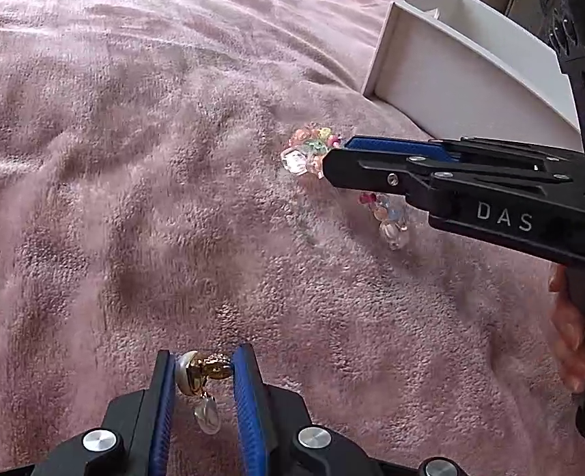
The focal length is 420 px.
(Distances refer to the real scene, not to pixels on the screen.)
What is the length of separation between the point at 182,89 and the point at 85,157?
88 mm

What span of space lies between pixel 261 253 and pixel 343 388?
6.9cm

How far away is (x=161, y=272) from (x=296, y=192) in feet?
0.300

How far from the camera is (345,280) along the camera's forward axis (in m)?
0.197

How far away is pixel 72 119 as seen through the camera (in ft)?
0.612

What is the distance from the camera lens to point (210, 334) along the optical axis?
0.151 meters

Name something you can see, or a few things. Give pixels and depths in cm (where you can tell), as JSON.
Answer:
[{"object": "gold earring", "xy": [204, 373], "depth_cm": 11.9}, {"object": "pink blanket", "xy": [30, 140], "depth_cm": 16.7}, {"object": "bracelet", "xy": [306, 150]}]

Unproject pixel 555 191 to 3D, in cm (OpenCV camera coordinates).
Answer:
(9.4, -1.7, 12.6)

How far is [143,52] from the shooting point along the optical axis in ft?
0.815

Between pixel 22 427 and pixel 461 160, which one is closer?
pixel 22 427

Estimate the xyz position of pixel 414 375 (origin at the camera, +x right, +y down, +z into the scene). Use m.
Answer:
(0.057, 0.060, 0.176)

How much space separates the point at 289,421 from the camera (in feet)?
0.269

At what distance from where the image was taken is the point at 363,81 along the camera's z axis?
0.367 meters

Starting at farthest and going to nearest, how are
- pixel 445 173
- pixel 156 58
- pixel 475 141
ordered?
pixel 156 58 > pixel 475 141 > pixel 445 173

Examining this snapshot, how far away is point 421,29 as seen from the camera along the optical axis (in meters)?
0.299

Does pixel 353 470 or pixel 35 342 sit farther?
pixel 35 342

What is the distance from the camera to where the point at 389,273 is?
0.696 feet

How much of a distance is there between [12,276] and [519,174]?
0.625 ft
